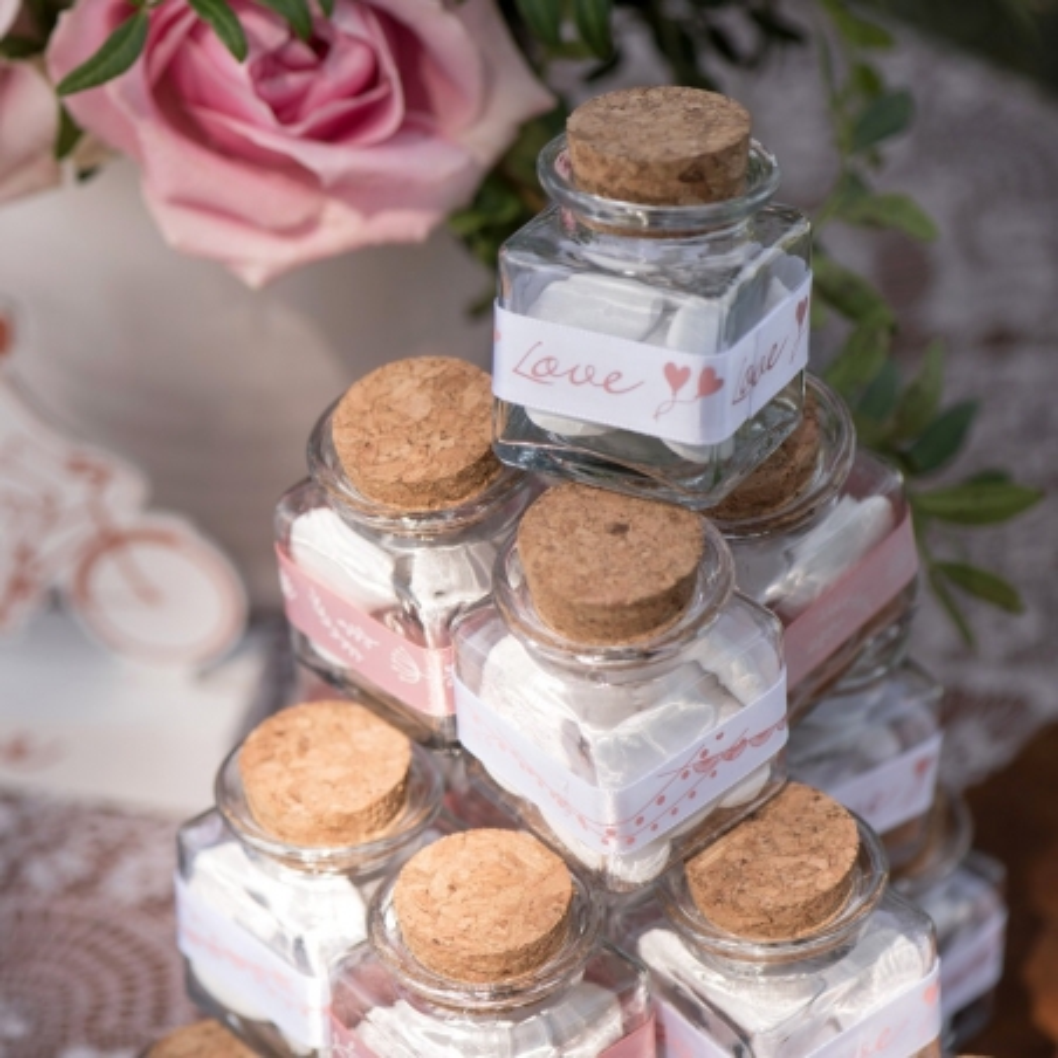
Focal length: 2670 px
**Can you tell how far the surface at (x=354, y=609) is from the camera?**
Roughly 43.6cm

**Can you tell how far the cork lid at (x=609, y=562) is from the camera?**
Roughly 40.1cm

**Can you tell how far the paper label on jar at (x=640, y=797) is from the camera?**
Roughly 40.0cm

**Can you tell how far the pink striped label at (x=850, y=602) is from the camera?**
Roughly 44.6cm

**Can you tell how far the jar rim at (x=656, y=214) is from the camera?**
Roughly 39.1cm

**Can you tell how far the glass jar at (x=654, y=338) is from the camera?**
Roughly 39.3cm

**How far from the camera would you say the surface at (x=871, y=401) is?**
Roughly 52.2cm

